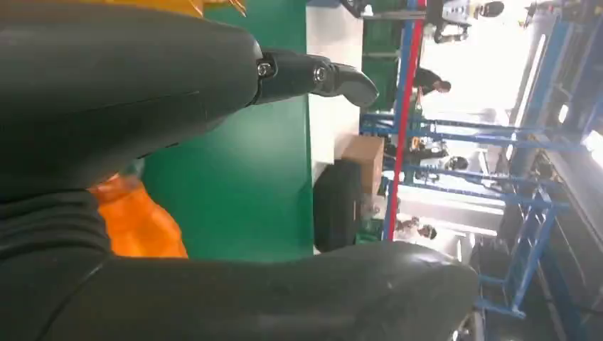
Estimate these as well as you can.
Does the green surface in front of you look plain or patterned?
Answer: The green surface looks plain, with no obvious pattern.
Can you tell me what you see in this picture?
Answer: Dark gripper fingers reach over a green surface with orange items beside it, while a sideways-looking background shows people and blue metal frames in a bright indoor workspace.
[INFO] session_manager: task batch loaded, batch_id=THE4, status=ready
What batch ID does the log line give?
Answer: The batch ID is THE4.
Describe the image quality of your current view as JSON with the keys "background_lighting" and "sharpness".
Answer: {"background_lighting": "bright, with washed-out areas", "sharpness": "soft and somewhat blurry"}
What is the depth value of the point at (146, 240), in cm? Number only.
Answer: 26.5
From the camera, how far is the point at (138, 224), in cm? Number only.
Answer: 26.0
